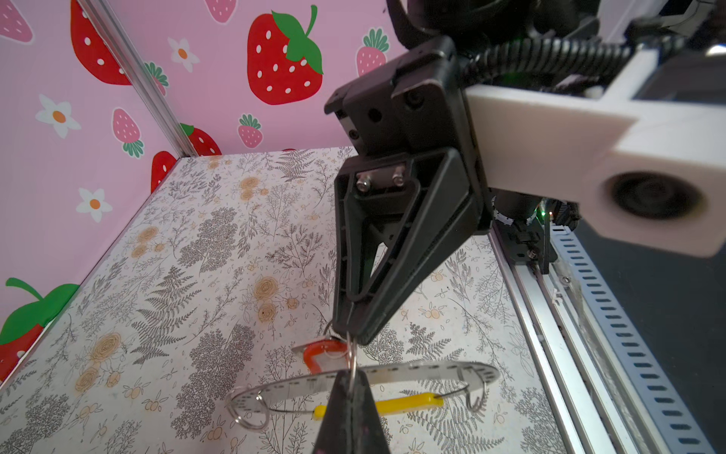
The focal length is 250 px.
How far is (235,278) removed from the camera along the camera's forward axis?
1.400 feet

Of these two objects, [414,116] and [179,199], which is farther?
[179,199]

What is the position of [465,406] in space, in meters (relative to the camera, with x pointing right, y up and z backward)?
(0.129, -0.179, -0.289)

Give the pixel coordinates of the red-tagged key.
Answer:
(324, 356)

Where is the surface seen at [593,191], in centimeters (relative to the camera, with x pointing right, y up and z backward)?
(8.1, 1.5, -8.5)

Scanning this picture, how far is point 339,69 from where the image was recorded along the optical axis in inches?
22.34

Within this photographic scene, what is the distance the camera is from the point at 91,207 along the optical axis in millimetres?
499

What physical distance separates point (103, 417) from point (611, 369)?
0.621 meters

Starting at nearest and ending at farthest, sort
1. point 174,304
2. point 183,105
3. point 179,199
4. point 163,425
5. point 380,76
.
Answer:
point 380,76 → point 163,425 → point 174,304 → point 179,199 → point 183,105

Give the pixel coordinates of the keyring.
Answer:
(412, 373)

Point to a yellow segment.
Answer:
(405, 405)

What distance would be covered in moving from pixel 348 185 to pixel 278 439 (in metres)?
0.294

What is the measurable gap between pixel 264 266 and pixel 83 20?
1.927ft

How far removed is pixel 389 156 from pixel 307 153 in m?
0.555

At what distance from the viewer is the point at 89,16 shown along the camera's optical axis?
0.503 metres

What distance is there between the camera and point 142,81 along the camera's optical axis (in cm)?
59.2

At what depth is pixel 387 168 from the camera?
0.119 meters

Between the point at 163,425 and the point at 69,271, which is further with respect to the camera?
the point at 69,271

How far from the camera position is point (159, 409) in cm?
31.6

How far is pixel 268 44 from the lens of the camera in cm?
54.3
